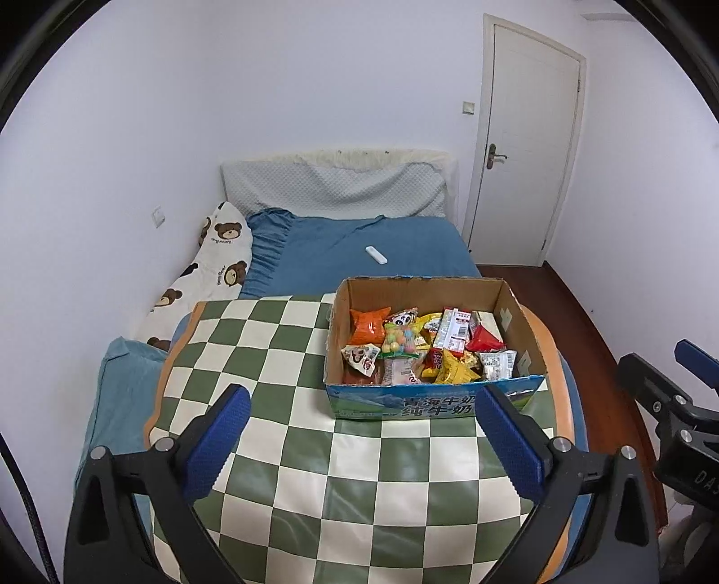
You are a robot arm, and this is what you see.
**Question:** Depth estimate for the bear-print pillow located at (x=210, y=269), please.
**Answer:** 129.5 cm

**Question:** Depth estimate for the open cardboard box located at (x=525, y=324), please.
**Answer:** 44.3 cm

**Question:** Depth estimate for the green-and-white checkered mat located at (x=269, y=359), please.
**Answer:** 53.7 cm

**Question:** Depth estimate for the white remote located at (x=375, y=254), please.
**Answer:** 146.9 cm

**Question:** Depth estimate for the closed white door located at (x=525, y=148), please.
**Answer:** 160.1 cm

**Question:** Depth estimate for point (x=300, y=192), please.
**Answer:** 171.4 cm

